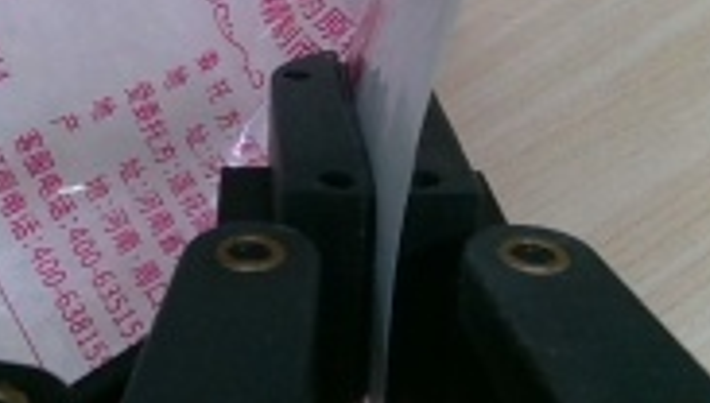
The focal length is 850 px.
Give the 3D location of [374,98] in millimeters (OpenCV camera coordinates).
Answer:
(2, -12, 96)

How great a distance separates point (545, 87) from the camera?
0.164 m

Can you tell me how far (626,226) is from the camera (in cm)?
15.6

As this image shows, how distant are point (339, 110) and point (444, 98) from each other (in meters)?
0.065

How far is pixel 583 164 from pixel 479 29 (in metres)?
0.033

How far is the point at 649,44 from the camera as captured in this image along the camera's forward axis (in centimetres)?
17.0

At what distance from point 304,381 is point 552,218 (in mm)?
101

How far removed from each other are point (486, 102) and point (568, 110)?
0.016 m

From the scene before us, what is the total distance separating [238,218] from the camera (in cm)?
8.9

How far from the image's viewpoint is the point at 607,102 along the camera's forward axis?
0.164 metres

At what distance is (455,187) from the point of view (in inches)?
3.29

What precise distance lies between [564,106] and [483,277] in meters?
0.096

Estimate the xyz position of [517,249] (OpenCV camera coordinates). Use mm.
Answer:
(15, 4, 79)

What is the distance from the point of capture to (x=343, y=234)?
8.4cm

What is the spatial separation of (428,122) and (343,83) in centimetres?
1.5

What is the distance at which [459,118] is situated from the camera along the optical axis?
159 mm

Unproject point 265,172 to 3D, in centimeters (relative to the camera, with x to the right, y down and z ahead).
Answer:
(-1.0, -0.3, 9.4)

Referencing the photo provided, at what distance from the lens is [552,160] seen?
15.8 centimetres
